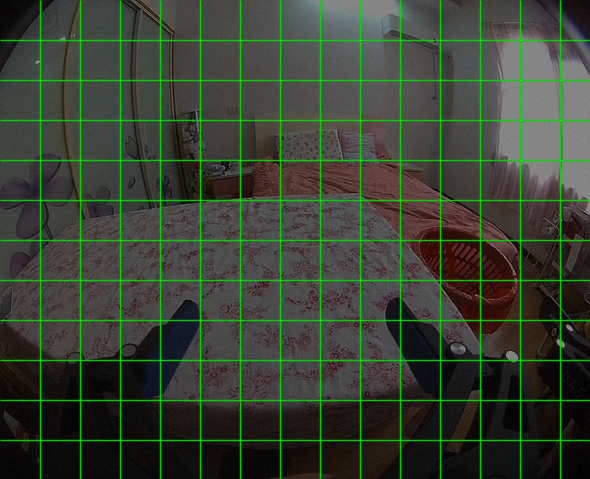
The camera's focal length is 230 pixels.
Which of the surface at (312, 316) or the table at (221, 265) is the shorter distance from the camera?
It looks like the surface at (312, 316) is nearer.
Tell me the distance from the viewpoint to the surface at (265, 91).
I'd say 200.5 cm.
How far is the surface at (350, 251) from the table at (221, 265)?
Around 23.6 cm, point to point.
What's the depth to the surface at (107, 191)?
It's about 100.4 cm away.
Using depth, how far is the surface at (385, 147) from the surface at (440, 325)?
274.4 cm or so.
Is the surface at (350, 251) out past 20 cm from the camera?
Yes.
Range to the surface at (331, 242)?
The camera is 44.0 cm from the surface at (331, 242).
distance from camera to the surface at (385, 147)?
Depth: 249.1 cm.
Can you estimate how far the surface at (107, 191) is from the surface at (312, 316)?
About 141.5 cm apart.
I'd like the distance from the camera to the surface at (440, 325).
24.9 cm or so.
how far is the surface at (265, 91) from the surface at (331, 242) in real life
Around 225.3 cm, point to point.
